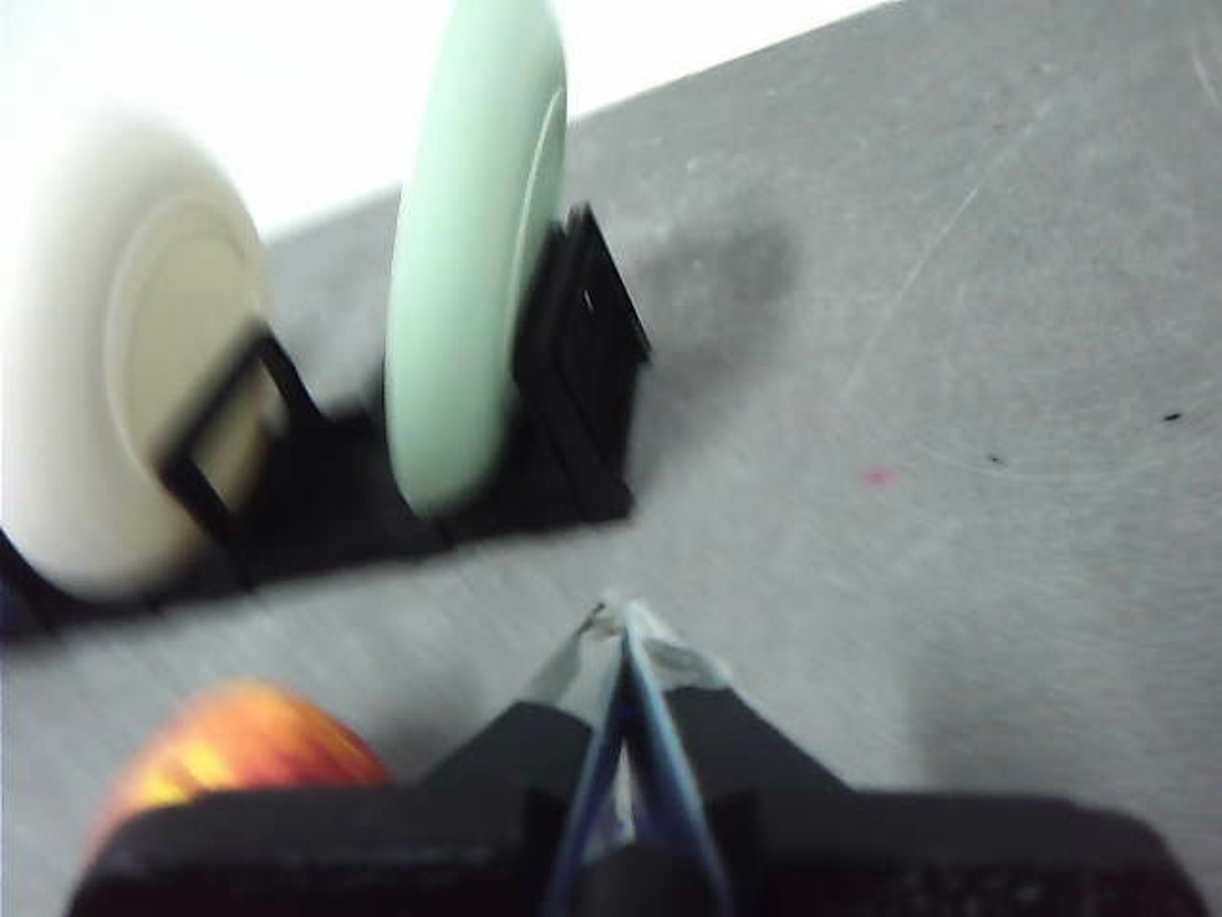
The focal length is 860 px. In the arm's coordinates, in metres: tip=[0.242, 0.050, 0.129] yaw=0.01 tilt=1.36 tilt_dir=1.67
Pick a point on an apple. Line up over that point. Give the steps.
Apple: pixel (231, 751)
Spot straight below the gripper: below the picture
Offset right in the picture: about -0.131 m
Offset up in the picture: about 0.047 m
Picture right, in the arm's axes = (cos(yaw), sin(yaw)) = (cos(0.01), sin(0.01)) = (1.000, 0.010)
Picture up, in the arm's axes = (-sin(yaw), cos(yaw)) = (-0.010, 1.000)
Move = offset right * picture right + offset up * picture up = -0.131 * (1.000, 0.010) + 0.047 * (-0.010, 1.000) = (-0.131, 0.046) m
New position = tip + move = (0.242, 0.050) + (-0.131, 0.046) = (0.111, 0.096) m
Distance to move = sqrt((-0.131)^2 + 0.046^2) = 0.139 m
Already lined up (within 0.02 m)? 0.139 >= 0.02, so no
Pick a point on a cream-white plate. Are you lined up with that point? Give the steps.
Cream-white plate: pixel (115, 365)
Spot straight below the gripper: below the picture
Offset right in the picture: about -0.192 m
Offset up in the picture: about 0.181 m
Picture right, in the arm's axes = (cos(yaw), sin(yaw)) = (cos(0.01), sin(0.01)) = (1.000, 0.010)
Picture up, in the arm's axes = (-sin(yaw), cos(yaw)) = (-0.010, 1.000)
Move = offset right * picture right + offset up * picture up = -0.192 * (1.000, 0.010) + 0.181 * (-0.010, 1.000) = (-0.194, 0.179) m
New position = tip + move = (0.242, 0.050) + (-0.194, 0.179) = (0.048, 0.229) m
Distance to move = sqrt((-0.194)^2 + 0.179^2) = 0.264 m
Lined up (within 0.02 m)? 0.264 >= 0.02, so no
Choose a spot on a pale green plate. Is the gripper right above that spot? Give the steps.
Pale green plate: pixel (468, 251)
Spot straight below the gripper: below the picture
Offset right in the picture: about -0.039 m
Offset up in the picture: about 0.134 m
Picture right, in the arm's axes = (cos(yaw), sin(yaw)) = (cos(0.01), sin(0.01)) = (1.000, 0.010)
Picture up, in the arm's axes = (-sin(yaw), cos(yaw)) = (-0.010, 1.000)
Move = offset right * picture right + offset up * picture up = -0.039 * (1.000, 0.010) + 0.134 * (-0.010, 1.000) = (-0.040, 0.134) m
New position = tip + move = (0.242, 0.050) + (-0.040, 0.134) = (0.202, 0.184) m
Distance to move = sqrt((-0.040)^2 + 0.134^2) = 0.140 m
Lined up (within 0.02 m)? 0.140 >= 0.02, so no
